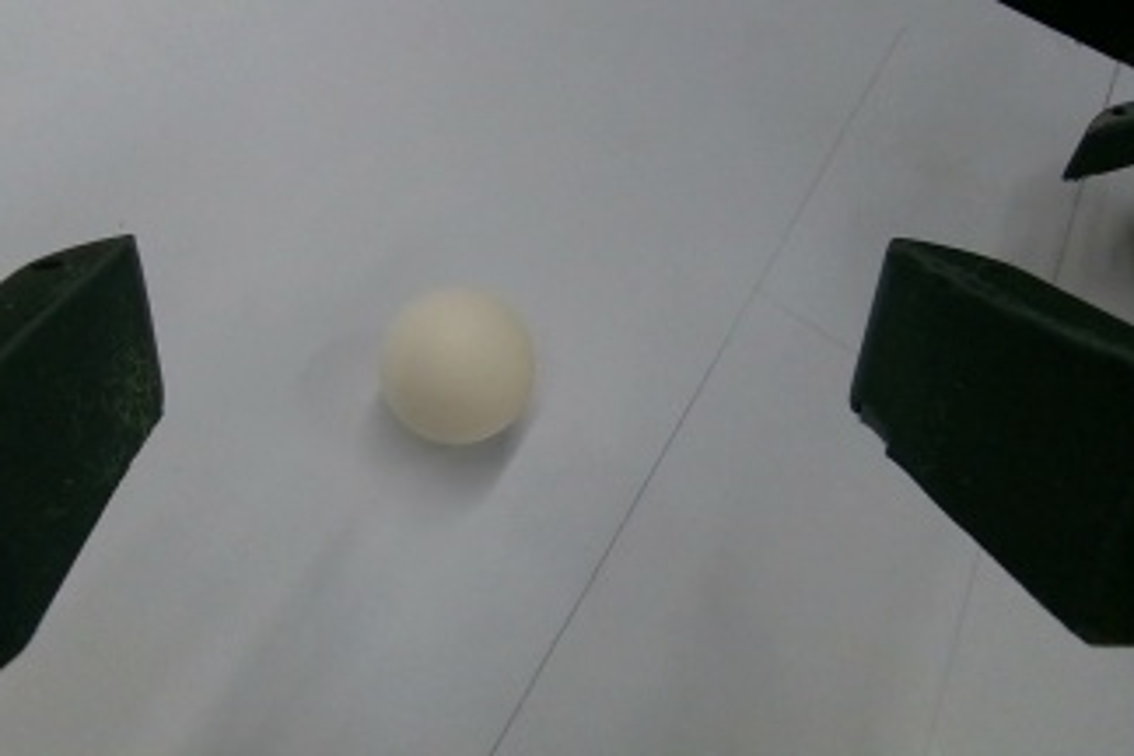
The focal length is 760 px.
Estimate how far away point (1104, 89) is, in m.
0.350
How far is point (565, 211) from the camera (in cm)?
25.4
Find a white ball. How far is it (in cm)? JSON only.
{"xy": [456, 355], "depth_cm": 17.8}
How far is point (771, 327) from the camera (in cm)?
24.7
